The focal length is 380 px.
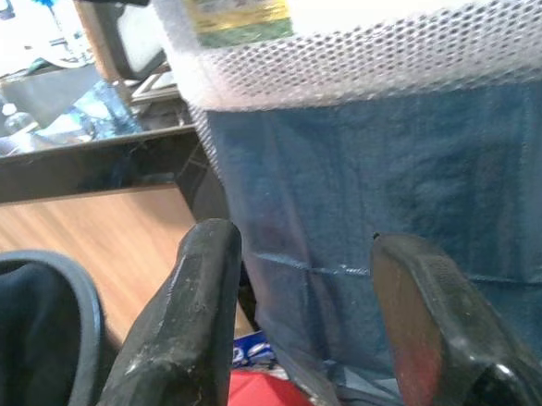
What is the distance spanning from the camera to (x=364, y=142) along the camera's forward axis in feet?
1.089

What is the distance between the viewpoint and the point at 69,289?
0.225 metres

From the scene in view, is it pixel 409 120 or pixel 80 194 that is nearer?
pixel 409 120

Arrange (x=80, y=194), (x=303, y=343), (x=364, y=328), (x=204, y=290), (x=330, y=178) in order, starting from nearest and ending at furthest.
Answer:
(x=204, y=290), (x=330, y=178), (x=364, y=328), (x=303, y=343), (x=80, y=194)

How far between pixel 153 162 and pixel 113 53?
0.558 feet

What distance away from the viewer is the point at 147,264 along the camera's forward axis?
748 millimetres

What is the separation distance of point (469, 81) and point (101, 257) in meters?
0.727

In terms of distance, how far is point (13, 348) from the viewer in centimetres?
21.4

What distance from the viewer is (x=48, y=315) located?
0.225 meters

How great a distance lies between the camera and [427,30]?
0.255 m

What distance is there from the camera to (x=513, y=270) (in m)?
0.359

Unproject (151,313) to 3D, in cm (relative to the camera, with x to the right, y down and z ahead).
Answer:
(-2.1, 1.9, 6.4)

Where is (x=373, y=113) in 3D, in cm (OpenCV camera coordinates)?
(8.8, -7.7, 31.2)

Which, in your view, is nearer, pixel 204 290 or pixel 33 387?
pixel 204 290

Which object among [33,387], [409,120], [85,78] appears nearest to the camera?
[33,387]

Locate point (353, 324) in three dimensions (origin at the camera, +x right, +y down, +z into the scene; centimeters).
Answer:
(10.4, 15.2, 46.0)

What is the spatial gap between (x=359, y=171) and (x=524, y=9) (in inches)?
6.71

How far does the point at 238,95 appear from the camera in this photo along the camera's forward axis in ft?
1.095

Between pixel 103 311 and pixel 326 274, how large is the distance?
0.910ft

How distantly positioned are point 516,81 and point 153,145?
0.450m

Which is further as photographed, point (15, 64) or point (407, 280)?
point (15, 64)

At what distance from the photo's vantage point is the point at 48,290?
0.229m

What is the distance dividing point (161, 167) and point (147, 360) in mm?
542
